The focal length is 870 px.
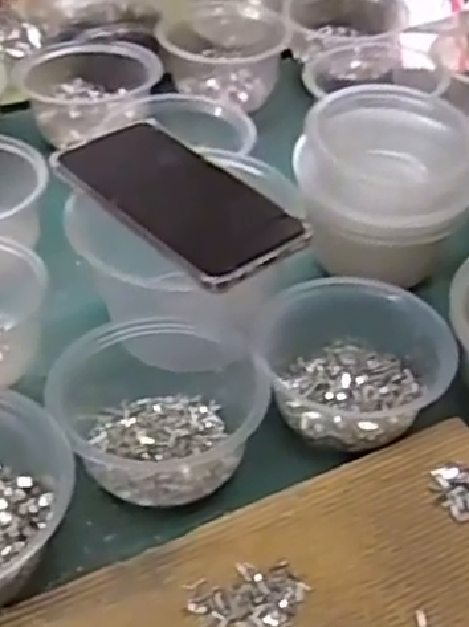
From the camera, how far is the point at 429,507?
1.495 ft

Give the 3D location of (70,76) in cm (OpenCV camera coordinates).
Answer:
(-14.0, -20.1, 78.9)

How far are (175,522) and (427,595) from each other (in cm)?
14.1

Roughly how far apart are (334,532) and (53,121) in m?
0.464

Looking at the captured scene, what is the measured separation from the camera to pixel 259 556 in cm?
43.3

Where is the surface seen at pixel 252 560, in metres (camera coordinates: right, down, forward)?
(0.009, 0.126, 0.431)

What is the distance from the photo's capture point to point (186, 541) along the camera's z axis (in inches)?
17.57

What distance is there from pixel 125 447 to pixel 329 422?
0.380 ft

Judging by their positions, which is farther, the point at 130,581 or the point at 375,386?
the point at 375,386

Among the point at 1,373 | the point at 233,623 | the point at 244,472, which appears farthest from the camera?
the point at 1,373

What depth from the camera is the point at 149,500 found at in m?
0.459

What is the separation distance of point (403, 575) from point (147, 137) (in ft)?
1.066

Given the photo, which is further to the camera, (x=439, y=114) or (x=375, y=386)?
(x=439, y=114)

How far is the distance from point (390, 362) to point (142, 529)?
7.26 inches

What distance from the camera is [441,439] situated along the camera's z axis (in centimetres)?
49.6

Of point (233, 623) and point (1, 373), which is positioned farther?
point (1, 373)

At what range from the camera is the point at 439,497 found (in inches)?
18.10

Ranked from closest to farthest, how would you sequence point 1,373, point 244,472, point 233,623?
1. point 233,623
2. point 244,472
3. point 1,373

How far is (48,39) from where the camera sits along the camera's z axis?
0.806m

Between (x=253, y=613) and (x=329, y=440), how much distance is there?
0.379 feet

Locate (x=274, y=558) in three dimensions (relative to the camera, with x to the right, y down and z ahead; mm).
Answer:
(21, 126, 431)

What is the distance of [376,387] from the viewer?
1.706 ft

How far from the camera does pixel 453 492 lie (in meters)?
0.461
